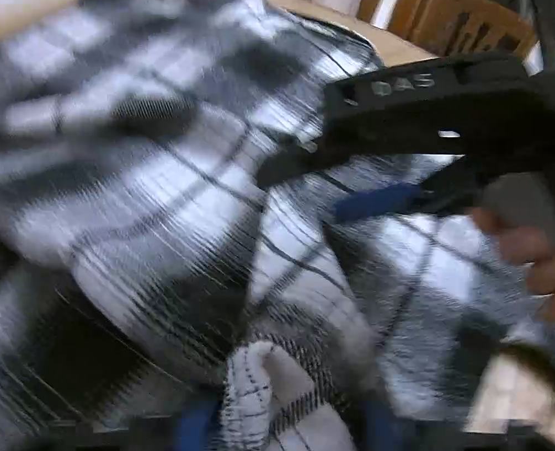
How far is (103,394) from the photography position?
0.145 metres

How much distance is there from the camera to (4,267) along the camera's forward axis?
0.172 m

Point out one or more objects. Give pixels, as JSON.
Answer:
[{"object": "black-and-white plaid shirt", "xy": [119, 171]}]

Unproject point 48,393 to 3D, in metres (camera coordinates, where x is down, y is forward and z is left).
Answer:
(0.063, 0.139, 0.093)

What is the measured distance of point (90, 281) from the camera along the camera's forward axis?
0.162 metres

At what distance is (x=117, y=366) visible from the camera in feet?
0.508

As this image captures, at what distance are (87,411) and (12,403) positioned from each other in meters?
0.034

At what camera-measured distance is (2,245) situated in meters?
0.178

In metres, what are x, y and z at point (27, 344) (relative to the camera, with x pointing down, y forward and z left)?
(0.047, 0.151, 0.109)

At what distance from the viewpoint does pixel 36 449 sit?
0.072 meters

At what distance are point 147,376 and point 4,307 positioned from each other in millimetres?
78

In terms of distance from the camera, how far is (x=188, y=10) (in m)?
0.421

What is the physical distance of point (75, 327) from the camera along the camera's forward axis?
162 mm
